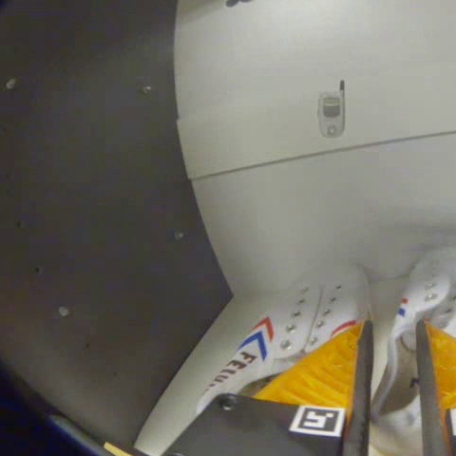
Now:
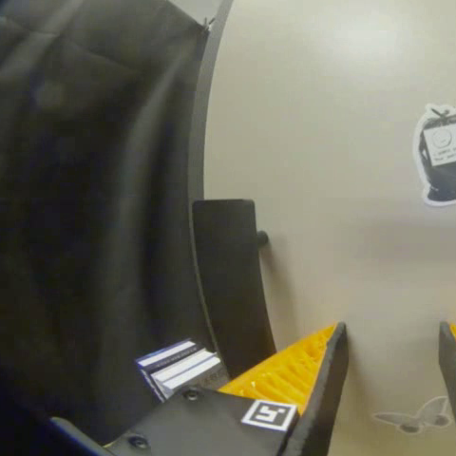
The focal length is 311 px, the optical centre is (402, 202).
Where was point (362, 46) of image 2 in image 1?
out of view
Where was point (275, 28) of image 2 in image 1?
out of view
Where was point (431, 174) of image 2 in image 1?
out of view
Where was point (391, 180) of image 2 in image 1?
out of view
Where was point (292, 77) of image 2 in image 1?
out of view
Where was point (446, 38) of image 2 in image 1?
out of view
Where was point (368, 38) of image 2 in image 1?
out of view
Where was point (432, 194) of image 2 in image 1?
out of view
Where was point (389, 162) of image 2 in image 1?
out of view
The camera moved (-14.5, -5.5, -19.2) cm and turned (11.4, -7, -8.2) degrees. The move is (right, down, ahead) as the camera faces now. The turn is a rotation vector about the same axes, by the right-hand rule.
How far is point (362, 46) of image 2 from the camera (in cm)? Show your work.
Same point in image 1: out of view, so can't triangulate
Depth by eye ≈ 17.0 cm
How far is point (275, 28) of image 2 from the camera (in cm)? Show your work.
Same point in image 1: out of view, so can't triangulate
Depth by eye ≈ 17.4 cm
